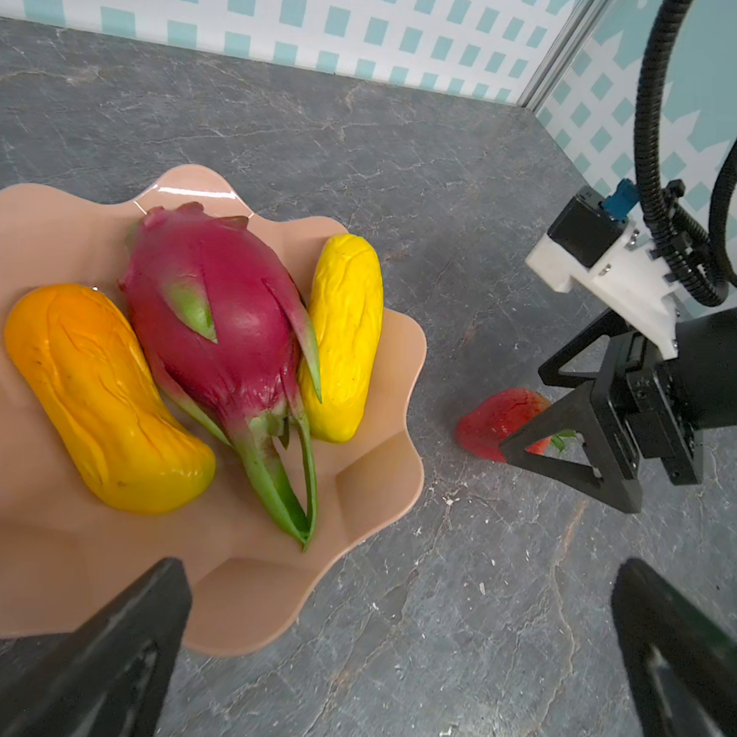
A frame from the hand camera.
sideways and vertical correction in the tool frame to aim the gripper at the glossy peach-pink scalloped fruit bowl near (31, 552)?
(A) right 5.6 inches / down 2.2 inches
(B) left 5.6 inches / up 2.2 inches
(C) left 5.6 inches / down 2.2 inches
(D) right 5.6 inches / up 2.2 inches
C
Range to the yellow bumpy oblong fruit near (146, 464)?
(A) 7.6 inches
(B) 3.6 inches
A
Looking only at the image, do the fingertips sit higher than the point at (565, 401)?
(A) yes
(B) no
B
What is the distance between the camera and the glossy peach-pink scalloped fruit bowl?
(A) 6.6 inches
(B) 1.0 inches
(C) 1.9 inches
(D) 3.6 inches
A
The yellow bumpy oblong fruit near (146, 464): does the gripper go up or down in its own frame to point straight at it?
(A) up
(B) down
B
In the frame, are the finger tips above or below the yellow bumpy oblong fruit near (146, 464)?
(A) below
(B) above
A
